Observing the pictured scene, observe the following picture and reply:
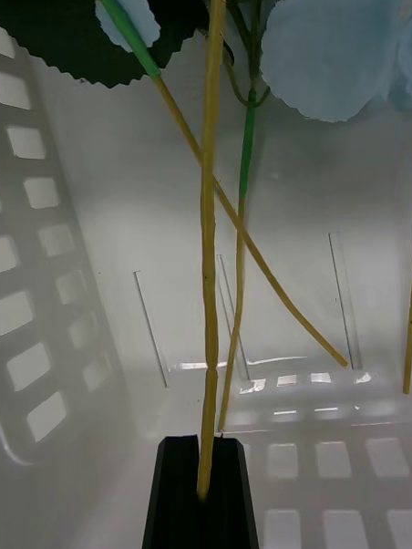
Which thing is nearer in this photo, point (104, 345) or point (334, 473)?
point (334, 473)

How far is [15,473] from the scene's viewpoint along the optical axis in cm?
14.3

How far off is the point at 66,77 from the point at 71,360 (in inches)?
5.85

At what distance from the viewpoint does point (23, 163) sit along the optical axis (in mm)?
172

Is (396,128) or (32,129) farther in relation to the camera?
(32,129)

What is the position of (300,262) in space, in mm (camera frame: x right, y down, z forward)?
(48, -6, 182)

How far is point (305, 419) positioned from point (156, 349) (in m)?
0.093

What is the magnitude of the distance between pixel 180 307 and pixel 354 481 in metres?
0.119

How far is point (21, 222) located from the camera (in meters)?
0.166

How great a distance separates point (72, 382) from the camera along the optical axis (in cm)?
18.1

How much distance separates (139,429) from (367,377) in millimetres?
139

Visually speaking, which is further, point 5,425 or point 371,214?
point 371,214

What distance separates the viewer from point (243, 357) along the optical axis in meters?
0.202

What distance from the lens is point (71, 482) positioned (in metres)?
0.170

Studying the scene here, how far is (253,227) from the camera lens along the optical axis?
0.601 ft

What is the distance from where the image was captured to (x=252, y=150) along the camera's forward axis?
0.571 feet

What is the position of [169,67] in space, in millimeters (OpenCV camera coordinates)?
(-18, -102, 174)
